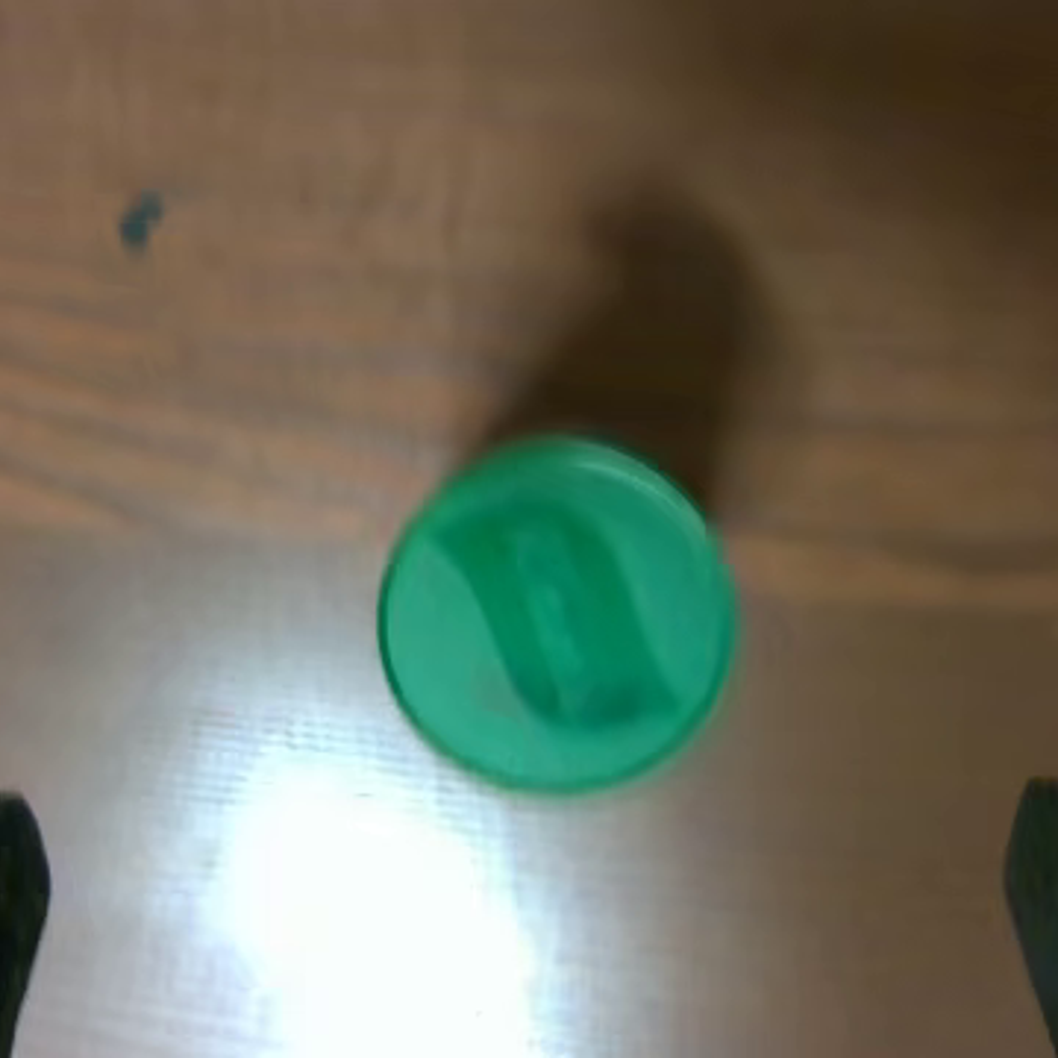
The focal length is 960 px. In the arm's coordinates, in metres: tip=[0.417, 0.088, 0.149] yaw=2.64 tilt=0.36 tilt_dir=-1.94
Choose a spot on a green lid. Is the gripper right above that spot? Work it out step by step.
Green lid: pixel (559, 586)
Spot straight below the gripper: (531, 683)
Offset right in the image ≈ 0.005 m
Offset up in the image ≈ 0.018 m
Image right, in the arm's axes = (cos(yaw), sin(yaw)) = (cos(2.64), sin(2.64)) = (-0.877, 0.481)
Image up, in the arm's axes = (-sin(yaw), cos(yaw)) = (-0.481, -0.877)
Move = offset right * image right + offset up * image up = 0.005 * (-0.877, 0.481) + 0.018 * (-0.481, -0.877) = (-0.013, -0.013) m
Target = tip + move = (0.417, 0.088) + (-0.013, -0.013) = (0.404, 0.075) m
Distance to move = sqrt((-0.013)^2 + (-0.013)^2) = 0.018 m
Lined up (within 0.02 m)? 0.018 < 0.02, so yes
